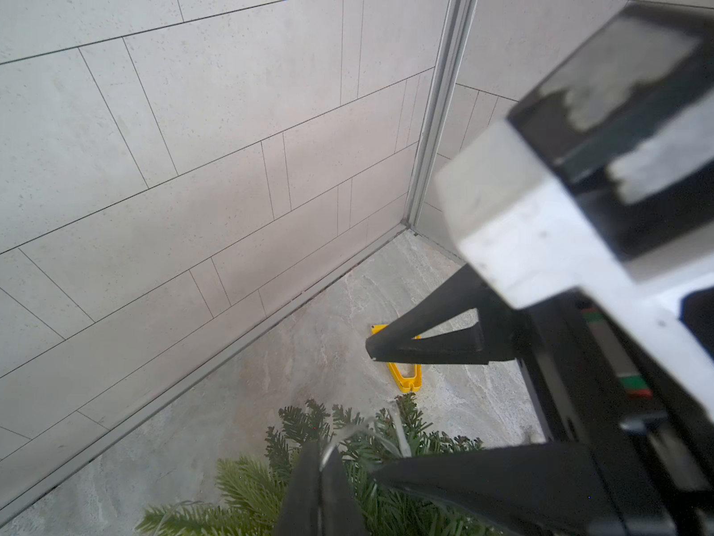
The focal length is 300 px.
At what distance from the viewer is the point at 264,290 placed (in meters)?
0.582

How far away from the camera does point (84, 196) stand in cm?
28.7

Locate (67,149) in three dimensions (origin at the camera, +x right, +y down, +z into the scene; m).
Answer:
(-0.279, -0.107, 0.258)

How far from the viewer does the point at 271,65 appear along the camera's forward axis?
354mm

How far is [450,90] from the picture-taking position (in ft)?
2.044

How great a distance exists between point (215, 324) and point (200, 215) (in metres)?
0.223

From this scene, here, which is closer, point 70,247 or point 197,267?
point 70,247

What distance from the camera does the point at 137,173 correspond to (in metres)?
0.312

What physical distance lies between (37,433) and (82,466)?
81 millimetres

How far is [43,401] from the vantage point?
0.371 m

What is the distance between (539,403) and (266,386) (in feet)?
1.496

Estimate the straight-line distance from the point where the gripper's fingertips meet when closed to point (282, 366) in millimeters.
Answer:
466

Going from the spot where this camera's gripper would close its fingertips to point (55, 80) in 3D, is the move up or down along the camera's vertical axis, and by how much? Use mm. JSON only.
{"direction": "up", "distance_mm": 205}

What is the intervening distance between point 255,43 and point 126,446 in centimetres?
56.5

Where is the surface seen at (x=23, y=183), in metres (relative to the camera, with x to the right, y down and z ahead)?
(-0.316, -0.076, 0.247)

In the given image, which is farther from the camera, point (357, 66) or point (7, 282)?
point (357, 66)

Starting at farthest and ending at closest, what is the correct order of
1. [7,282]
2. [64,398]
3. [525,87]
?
1. [525,87]
2. [64,398]
3. [7,282]

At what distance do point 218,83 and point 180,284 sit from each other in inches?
10.68

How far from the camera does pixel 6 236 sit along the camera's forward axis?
0.842 ft

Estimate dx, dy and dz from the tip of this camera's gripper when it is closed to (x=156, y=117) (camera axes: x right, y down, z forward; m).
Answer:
(-0.201, -0.204, 0.205)

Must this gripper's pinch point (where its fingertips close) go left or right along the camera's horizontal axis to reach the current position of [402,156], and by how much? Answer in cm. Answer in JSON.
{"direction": "right", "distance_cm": 10.0}

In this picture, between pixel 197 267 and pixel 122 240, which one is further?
pixel 197 267

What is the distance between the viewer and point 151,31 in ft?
0.851

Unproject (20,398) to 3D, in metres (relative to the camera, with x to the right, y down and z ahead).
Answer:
(-0.463, 0.166, 0.346)

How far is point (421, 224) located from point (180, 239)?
57.8cm

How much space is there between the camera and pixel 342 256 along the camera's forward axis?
704 mm

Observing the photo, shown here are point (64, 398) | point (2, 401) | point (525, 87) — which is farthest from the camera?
point (525, 87)
